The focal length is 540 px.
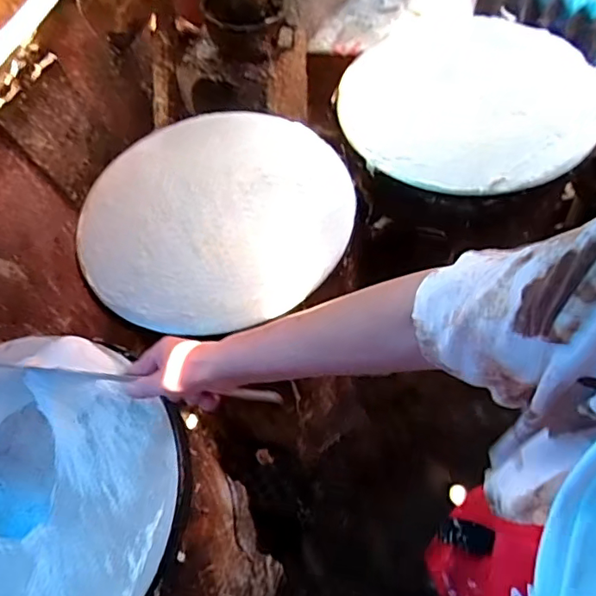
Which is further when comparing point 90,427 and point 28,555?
point 90,427

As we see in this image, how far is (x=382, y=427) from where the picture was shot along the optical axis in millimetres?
1374

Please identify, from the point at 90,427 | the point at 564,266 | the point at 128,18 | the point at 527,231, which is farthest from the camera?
the point at 128,18

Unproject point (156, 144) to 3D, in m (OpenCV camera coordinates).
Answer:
(-0.216, -0.235, 0.815)

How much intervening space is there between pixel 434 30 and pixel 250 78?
0.343m

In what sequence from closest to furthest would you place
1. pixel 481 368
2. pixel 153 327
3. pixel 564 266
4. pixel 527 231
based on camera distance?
pixel 564 266 → pixel 481 368 → pixel 153 327 → pixel 527 231

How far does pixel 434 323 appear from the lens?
39.4 centimetres

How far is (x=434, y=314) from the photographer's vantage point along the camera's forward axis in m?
0.394

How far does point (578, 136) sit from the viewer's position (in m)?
0.763

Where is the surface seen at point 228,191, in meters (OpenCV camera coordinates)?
(-0.097, -0.151, 0.754)

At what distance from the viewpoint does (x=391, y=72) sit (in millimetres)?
898

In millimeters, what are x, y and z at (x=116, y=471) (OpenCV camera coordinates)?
(-193, 184, 573)

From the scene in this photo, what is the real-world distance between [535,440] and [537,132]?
580 millimetres

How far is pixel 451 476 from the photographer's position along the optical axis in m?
1.356

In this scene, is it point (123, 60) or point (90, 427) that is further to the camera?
point (123, 60)

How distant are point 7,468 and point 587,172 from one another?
3.050 ft

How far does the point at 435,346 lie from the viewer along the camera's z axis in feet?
1.314

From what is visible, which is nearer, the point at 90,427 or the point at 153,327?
the point at 90,427

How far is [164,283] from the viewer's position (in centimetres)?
68.9

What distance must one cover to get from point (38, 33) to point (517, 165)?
2.649 feet

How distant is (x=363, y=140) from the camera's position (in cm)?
79.3

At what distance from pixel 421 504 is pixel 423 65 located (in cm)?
101.9

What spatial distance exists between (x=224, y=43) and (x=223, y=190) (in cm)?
35.7
